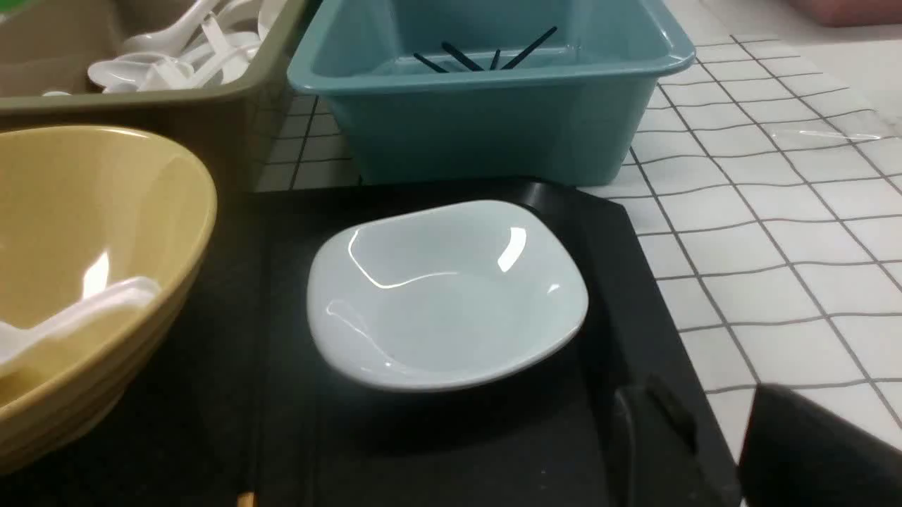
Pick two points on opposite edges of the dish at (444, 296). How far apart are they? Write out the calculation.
Real size ≈ 12.5 cm
Edges: (309, 326), (578, 271)
Apparent size = √((578 - 309)² + (326 - 271)²) = 275 px
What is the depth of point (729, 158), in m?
0.435
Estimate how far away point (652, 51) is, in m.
0.387
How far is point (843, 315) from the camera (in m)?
0.312
